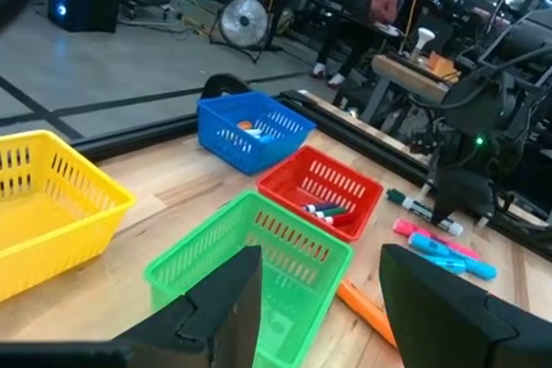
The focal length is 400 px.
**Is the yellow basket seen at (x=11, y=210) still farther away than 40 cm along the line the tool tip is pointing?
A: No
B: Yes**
A

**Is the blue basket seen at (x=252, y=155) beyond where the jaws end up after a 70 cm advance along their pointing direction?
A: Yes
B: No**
B

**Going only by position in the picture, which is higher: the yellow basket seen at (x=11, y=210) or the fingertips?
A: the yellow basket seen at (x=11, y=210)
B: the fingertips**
A

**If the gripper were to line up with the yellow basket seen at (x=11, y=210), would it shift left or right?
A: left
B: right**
A

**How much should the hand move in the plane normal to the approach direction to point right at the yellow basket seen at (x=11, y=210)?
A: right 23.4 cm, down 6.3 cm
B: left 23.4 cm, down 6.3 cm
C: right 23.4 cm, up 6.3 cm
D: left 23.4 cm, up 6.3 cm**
B

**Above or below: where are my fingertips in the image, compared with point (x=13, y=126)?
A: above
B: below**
B

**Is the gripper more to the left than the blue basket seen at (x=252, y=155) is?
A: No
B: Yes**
A

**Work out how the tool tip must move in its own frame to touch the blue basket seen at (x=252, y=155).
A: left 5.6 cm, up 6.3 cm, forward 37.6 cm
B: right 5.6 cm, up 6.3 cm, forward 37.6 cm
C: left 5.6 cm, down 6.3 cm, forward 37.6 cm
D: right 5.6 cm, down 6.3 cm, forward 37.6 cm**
C

